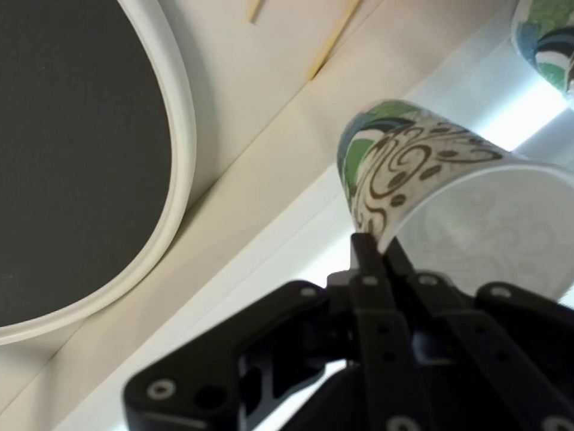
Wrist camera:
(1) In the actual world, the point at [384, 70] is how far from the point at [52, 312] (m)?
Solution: 0.373 m
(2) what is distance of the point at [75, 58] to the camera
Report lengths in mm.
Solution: 280 mm
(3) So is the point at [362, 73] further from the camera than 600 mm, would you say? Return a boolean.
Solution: False
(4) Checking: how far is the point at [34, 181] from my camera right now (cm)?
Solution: 33.1 cm
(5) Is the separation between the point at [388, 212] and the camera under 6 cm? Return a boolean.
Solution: False
